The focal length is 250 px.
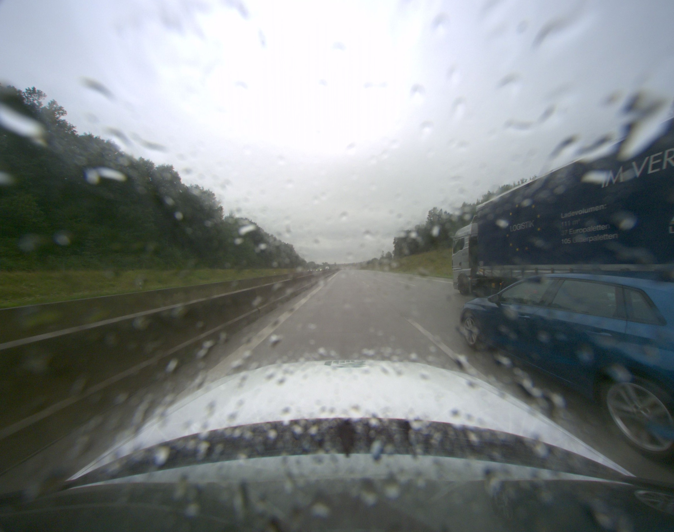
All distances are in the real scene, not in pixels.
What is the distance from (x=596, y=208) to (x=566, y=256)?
53.0 inches

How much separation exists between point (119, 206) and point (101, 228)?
6.58 m

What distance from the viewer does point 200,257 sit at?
74380 millimetres

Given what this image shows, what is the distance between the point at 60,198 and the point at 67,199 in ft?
2.63

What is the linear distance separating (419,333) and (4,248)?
156ft

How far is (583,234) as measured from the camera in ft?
20.3

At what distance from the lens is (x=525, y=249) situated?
8.11 m

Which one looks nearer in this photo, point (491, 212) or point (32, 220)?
point (491, 212)

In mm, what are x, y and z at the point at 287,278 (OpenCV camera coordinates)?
(-5262, 1365, 24506)

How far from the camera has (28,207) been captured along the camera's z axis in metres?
31.6

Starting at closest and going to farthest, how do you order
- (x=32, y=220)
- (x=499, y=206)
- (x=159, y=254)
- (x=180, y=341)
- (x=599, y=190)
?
1. (x=180, y=341)
2. (x=599, y=190)
3. (x=499, y=206)
4. (x=32, y=220)
5. (x=159, y=254)

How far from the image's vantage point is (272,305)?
29.8 ft

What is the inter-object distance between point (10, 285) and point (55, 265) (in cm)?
1678

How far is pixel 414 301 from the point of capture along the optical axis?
10419 millimetres

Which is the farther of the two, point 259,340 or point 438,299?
point 438,299

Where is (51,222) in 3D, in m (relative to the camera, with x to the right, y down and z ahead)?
(-43.77, -6.31, 38.08)

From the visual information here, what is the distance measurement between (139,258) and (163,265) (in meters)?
8.81

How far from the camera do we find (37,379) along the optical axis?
2.20 metres

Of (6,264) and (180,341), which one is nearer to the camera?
(180,341)

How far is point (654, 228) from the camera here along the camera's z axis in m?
4.75

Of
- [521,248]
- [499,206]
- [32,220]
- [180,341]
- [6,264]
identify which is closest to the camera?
[180,341]

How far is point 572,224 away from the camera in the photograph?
651cm

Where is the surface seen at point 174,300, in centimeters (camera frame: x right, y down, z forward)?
(-551, 116, 829)
